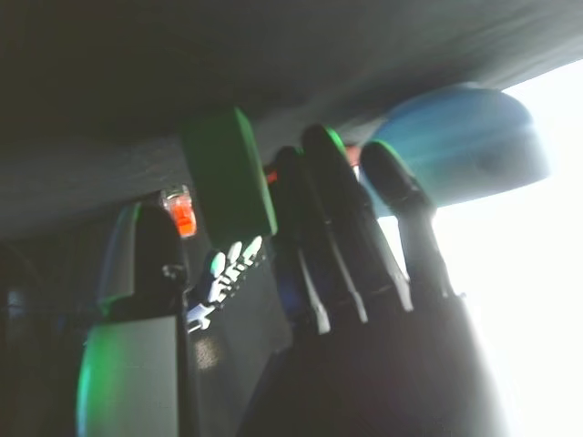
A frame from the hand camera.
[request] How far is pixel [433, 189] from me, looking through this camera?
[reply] 16.8 centimeters
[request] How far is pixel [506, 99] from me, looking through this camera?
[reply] 16.9 centimeters
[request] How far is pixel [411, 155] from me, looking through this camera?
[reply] 17.4 centimeters
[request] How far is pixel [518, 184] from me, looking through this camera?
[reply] 15.3 centimeters
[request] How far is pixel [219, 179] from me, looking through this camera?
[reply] 12.0 centimeters
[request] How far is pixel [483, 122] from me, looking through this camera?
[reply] 16.1 centimeters
